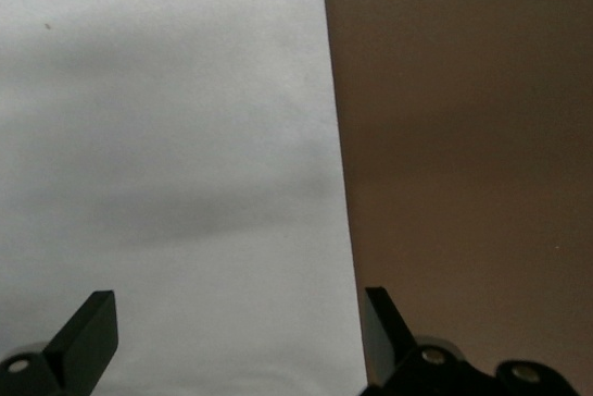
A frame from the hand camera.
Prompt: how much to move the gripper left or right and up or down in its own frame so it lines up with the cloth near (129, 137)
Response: Left: 7.0 cm, up: 5.1 cm.

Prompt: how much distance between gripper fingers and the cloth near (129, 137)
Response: 12.5 cm.

